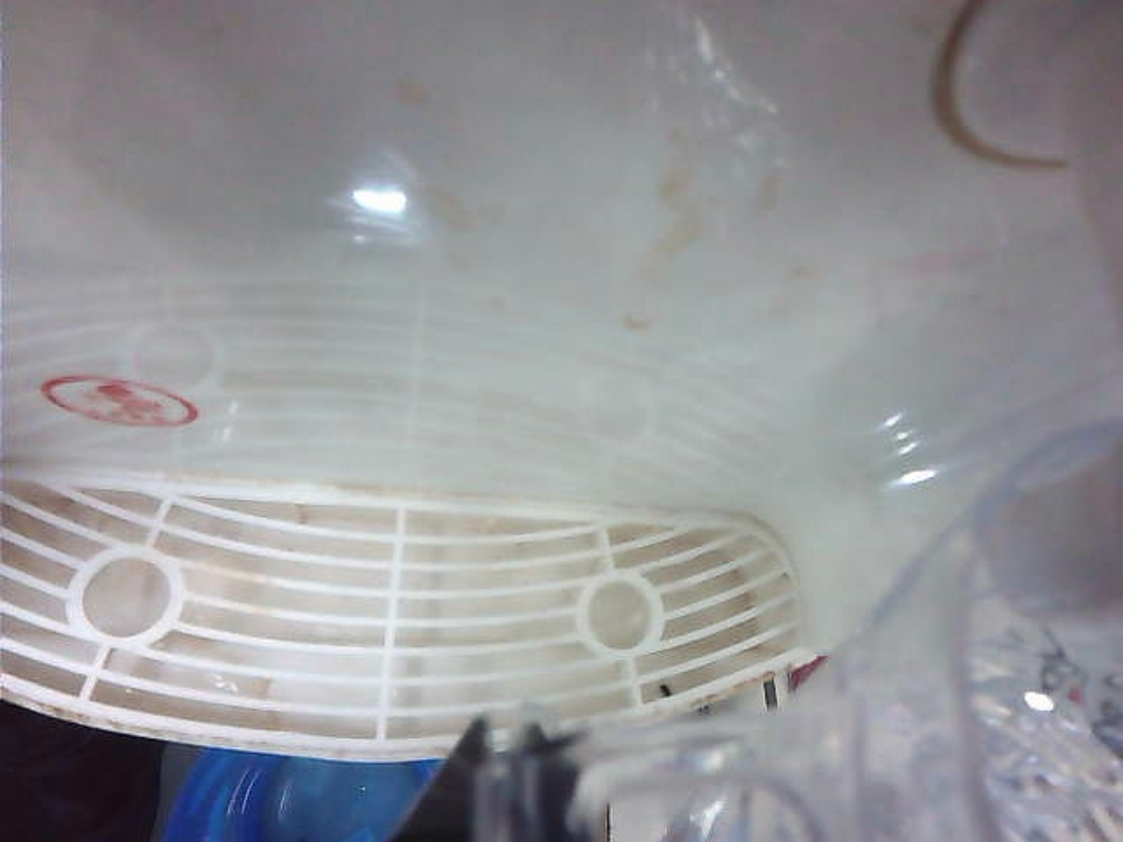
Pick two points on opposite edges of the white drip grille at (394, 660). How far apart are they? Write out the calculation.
True span ≈ 6.4 cm
Edge pixels: (390, 759), (403, 495)
Span in the image = √((403 - 390)² + (759 - 495)²) = 264 px
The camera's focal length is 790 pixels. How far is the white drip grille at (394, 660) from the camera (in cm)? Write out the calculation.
Distance = focal length × true span / span in the image = 790 × 6.4 / 264 = 19.2 cm
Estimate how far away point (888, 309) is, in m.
0.11
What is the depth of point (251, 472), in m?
0.20
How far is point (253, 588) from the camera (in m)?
0.20
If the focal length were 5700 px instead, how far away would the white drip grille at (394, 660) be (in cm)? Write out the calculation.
Distance = focal length × true span / span in the image = 5700 × 6.4 / 264 = 138.2 cm
